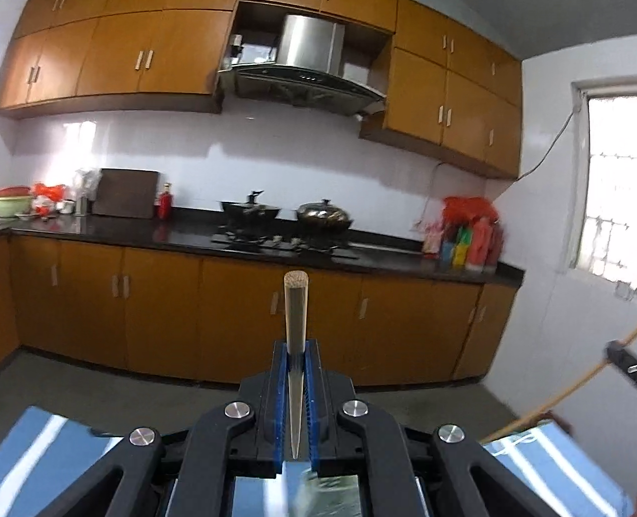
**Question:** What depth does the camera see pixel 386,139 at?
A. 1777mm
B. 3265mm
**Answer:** A.

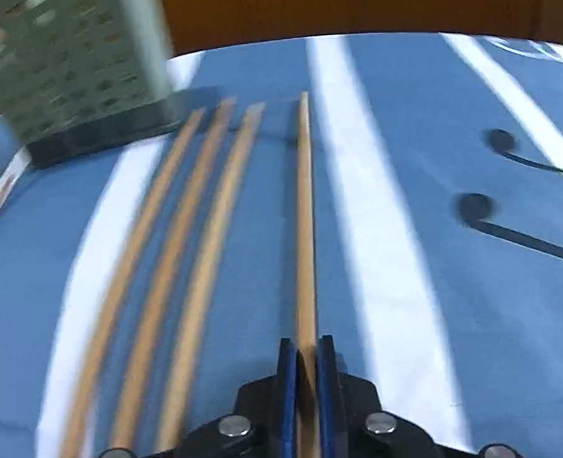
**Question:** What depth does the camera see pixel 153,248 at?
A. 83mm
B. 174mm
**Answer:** B.

